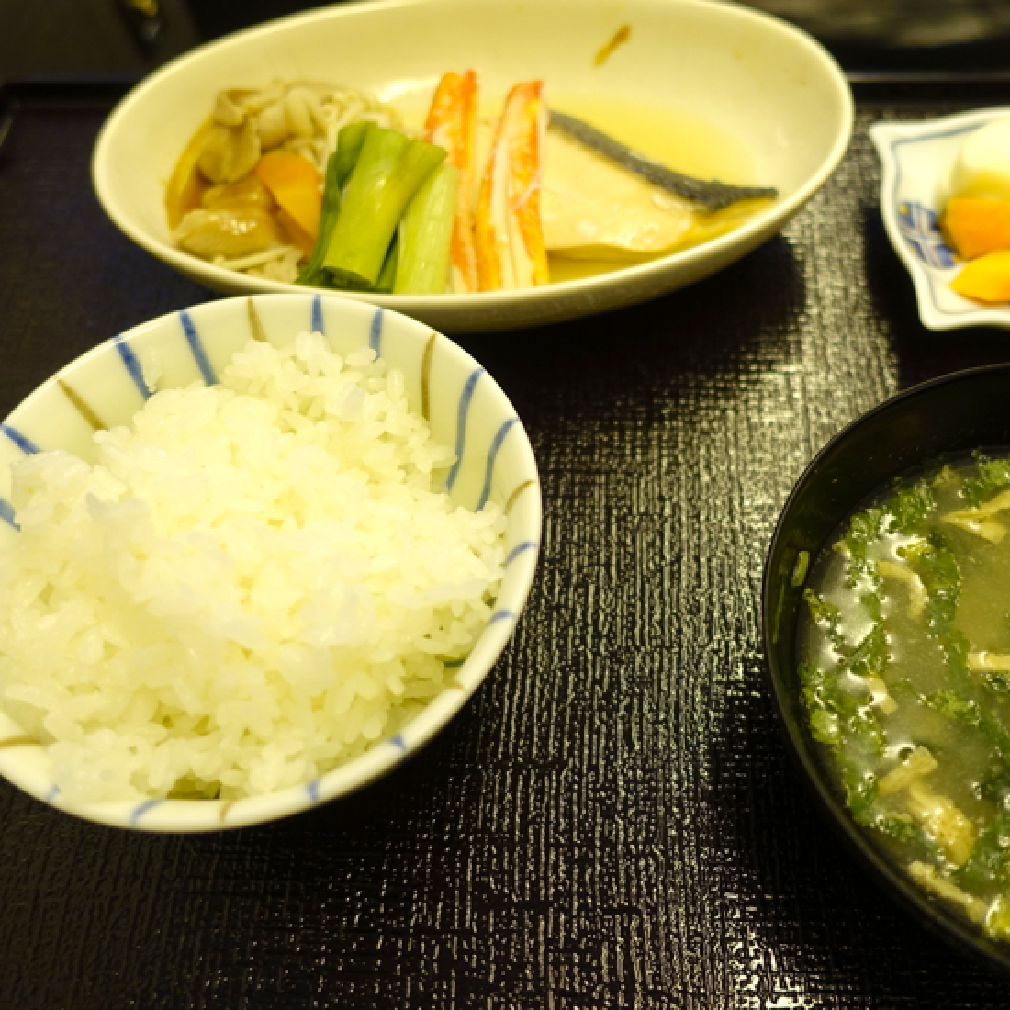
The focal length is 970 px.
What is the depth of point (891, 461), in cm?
19.1
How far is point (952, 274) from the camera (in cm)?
23.5
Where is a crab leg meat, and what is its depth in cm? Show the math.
Position in the image: (463, 158)
Edges: (452, 70), (467, 292)
Span in the image = √((467 - 452)² + (292 - 70)²) = 223 px
Real span ≈ 6.1 cm
Depth = focal length × real span / span in the image = 970 × 6.1 / 223 = 26.5 cm
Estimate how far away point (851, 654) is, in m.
0.17
